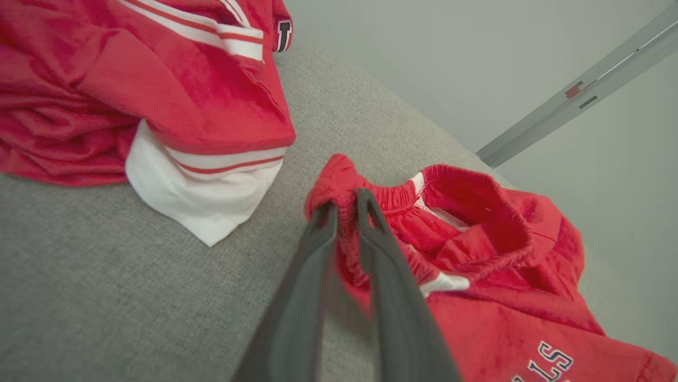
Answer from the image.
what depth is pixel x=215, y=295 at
131 millimetres
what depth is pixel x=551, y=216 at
203 millimetres
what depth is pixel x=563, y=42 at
477 millimetres
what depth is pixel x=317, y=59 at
305 millimetres
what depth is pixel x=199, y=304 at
126 millimetres
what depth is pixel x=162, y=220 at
136 millimetres
